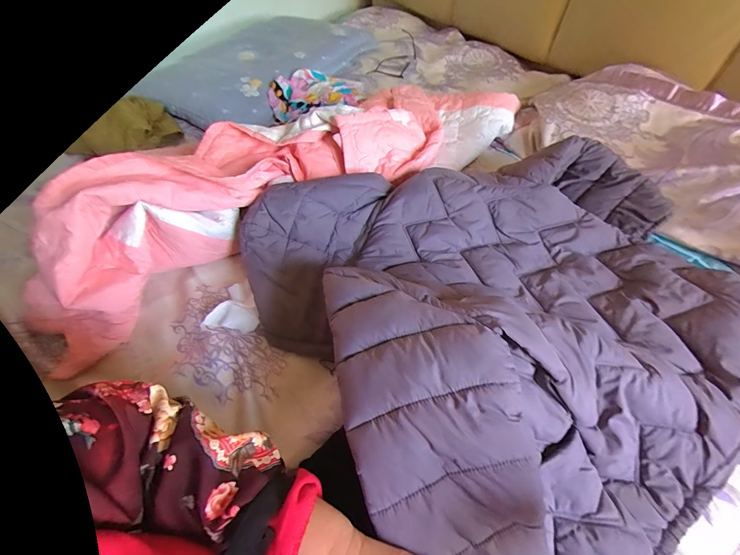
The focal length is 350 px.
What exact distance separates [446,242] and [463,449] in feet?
1.237

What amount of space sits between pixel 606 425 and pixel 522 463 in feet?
0.614

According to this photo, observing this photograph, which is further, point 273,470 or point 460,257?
point 460,257

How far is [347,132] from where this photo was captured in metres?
0.690

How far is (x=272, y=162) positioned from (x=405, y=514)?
605mm

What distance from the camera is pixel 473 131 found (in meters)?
0.858

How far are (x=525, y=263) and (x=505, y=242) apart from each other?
52 mm

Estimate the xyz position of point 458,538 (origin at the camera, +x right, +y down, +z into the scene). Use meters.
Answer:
(0.082, 0.241, 0.321)

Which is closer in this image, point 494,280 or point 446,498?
point 446,498

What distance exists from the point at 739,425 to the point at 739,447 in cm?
2.7

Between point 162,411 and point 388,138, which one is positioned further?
point 388,138

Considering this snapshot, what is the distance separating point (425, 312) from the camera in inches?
15.82

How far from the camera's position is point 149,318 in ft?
1.997

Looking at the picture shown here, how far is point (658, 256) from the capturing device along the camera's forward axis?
0.599m

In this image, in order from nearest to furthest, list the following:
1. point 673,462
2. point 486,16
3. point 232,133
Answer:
point 673,462
point 232,133
point 486,16

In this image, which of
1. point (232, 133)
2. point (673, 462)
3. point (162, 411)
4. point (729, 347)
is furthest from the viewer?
point (232, 133)

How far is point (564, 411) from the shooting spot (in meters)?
0.402

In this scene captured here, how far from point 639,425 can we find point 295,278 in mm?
535

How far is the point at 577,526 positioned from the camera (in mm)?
399

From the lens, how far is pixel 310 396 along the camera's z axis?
525mm

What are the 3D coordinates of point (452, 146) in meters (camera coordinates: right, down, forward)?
(0.202, -0.319, 0.841)

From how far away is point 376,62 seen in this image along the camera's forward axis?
4.032ft

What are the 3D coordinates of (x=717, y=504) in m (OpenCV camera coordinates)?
(0.446, 0.292, 0.444)
